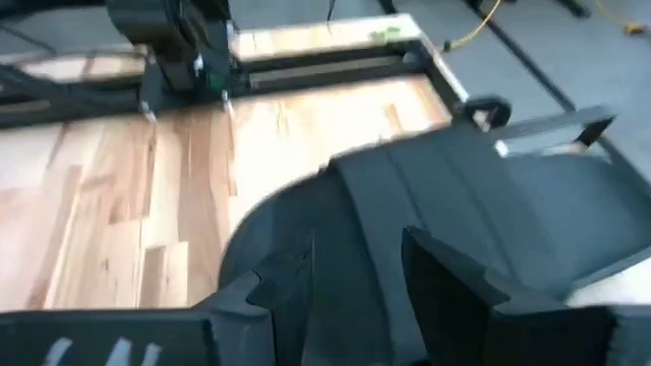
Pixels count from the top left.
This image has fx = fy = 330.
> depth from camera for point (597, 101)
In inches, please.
68.9 inches
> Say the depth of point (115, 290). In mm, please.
318 millimetres
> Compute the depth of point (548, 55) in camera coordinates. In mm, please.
1989 millimetres
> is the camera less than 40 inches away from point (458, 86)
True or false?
true
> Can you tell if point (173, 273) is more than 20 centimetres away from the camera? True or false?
true
